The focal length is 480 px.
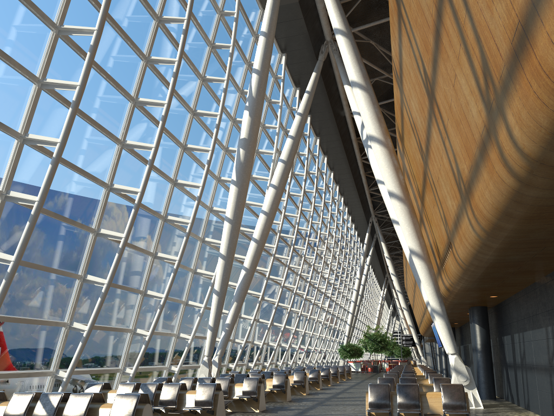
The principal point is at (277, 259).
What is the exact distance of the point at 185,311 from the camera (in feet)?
54.0

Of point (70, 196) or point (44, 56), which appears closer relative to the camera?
point (44, 56)

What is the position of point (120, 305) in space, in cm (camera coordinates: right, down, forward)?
(-420, 123, 1280)

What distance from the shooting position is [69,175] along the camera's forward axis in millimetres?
10190

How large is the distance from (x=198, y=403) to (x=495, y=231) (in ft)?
21.5

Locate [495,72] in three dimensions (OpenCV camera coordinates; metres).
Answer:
(2.03, -1.73, 4.43)

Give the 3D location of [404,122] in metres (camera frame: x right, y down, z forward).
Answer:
(2.95, -3.16, 11.01)

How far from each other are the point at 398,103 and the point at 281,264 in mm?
15821

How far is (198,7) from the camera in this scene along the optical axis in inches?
540

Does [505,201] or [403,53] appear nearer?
[505,201]

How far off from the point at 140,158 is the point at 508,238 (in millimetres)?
9037

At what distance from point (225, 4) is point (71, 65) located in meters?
7.28

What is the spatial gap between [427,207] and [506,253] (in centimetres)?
399

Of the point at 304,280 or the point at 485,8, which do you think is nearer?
the point at 485,8

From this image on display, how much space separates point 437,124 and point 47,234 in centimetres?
786

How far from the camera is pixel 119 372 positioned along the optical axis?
43.7 feet

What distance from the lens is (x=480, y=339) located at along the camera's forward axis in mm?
15909

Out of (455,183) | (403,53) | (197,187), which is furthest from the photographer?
(197,187)

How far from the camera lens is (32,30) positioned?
867 centimetres

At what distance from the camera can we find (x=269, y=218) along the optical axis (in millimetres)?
17433

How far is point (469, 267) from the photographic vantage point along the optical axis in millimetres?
9657

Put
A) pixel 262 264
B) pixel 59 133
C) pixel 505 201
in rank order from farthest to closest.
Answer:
pixel 262 264 → pixel 59 133 → pixel 505 201

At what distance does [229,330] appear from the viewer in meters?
16.2
